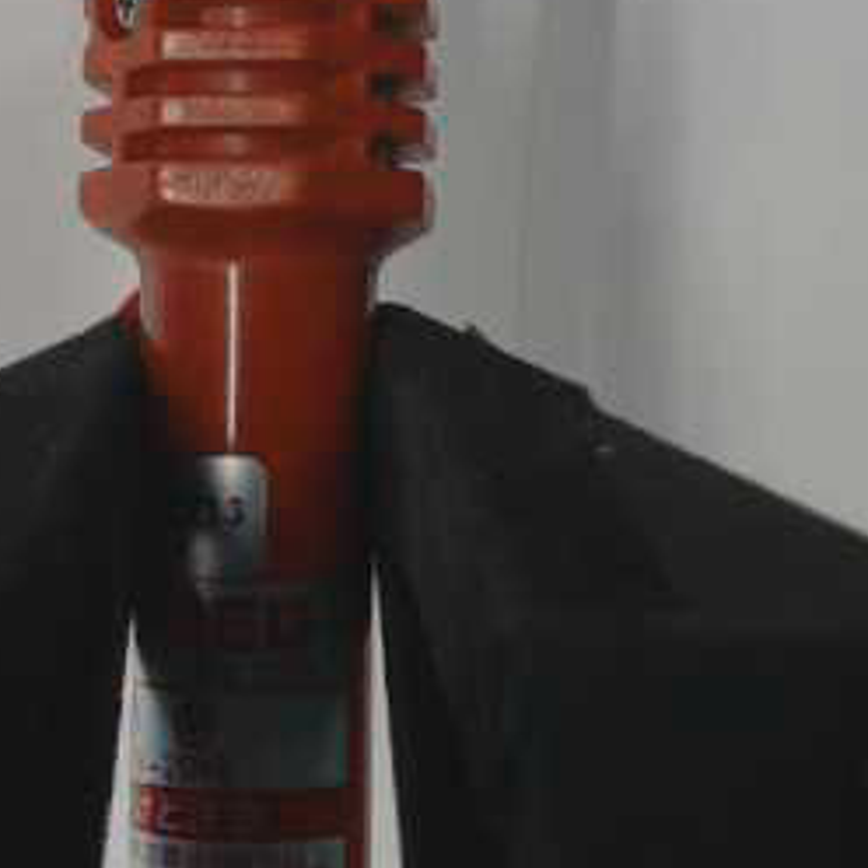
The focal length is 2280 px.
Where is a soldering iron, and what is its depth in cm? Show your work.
Location: (243, 264)
Edges: (82, 203), (428, 203)
Size in the image = 428 - 82 = 346 px
Actual size ≈ 2.4 cm
Depth = focal length × actual size / size in the image = 2280 × 2.4 / 346 = 15.8 cm
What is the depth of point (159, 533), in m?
0.151
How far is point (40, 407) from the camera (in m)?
0.125
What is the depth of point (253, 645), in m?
0.148
